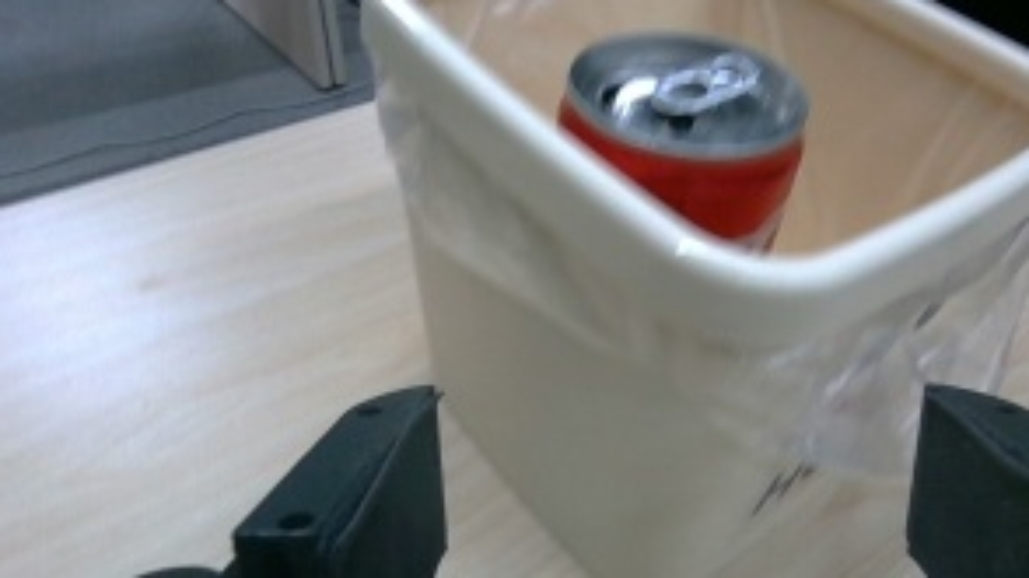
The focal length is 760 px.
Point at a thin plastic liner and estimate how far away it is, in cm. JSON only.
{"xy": [915, 362], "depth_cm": 20.0}
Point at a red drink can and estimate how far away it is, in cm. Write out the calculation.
Location: (687, 131)
Endpoints: (567, 75), (795, 167)
Apparent size = √((795 - 567)² + (167 - 75)²) = 246 px
Real size ≈ 5.4 cm
Depth = focal length × real size / apparent size = 760 × 5.4 / 246 = 16.7 cm
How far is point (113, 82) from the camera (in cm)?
153.5
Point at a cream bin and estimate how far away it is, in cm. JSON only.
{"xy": [617, 439], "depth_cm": 19.6}
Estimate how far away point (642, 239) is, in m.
0.141
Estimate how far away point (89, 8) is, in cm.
170.7
